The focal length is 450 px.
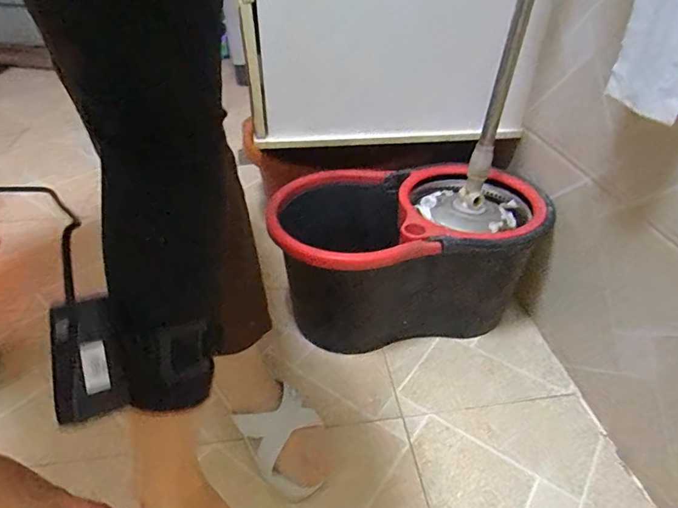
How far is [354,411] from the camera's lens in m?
0.642

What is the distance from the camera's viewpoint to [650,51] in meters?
0.427

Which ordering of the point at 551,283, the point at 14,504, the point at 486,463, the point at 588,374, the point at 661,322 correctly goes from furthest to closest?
the point at 551,283 → the point at 588,374 → the point at 486,463 → the point at 661,322 → the point at 14,504

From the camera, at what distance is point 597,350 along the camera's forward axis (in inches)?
24.91

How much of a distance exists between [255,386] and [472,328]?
1.168 feet

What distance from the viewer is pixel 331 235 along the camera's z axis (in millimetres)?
779

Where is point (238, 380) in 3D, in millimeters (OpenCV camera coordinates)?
(-137, 172, 620)

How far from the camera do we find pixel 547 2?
657mm

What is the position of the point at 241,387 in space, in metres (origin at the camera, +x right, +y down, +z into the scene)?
(-0.131, 0.181, 0.614)

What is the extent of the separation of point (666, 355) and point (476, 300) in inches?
9.91

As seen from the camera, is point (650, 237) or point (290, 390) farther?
point (290, 390)

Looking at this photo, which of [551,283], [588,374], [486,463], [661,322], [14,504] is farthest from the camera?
[551,283]

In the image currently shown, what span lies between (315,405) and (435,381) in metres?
0.194

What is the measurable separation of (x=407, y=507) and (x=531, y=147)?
1.887 feet

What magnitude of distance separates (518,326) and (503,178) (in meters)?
0.258

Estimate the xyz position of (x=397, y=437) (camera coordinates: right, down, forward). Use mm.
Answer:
(80, 251, 617)

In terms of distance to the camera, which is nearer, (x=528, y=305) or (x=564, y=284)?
(x=564, y=284)

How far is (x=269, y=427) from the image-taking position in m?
0.586

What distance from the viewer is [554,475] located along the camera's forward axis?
578 mm

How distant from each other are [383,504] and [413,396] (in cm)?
16.8

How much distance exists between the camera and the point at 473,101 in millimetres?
661

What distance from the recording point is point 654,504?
54.5 cm

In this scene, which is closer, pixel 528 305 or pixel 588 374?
pixel 588 374
